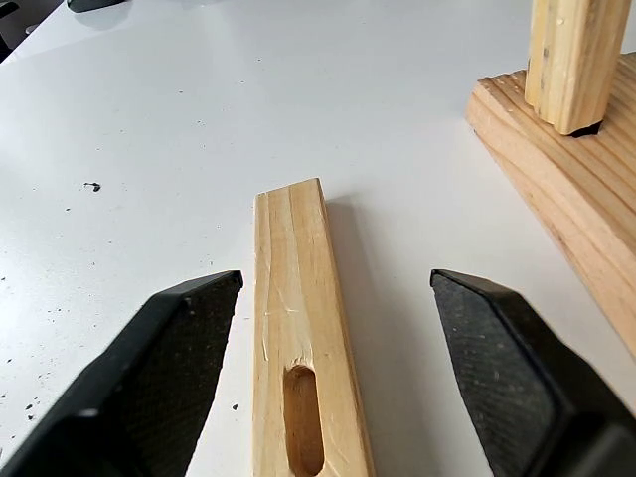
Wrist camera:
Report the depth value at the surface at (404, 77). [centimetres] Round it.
roughly 25 cm
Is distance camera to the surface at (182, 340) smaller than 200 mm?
yes
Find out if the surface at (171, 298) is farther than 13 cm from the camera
no
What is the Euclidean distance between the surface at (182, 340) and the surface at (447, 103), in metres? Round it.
roughly 0.23 m
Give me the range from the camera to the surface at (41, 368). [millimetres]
roughly 137 mm
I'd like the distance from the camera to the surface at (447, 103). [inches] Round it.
roughly 9 in
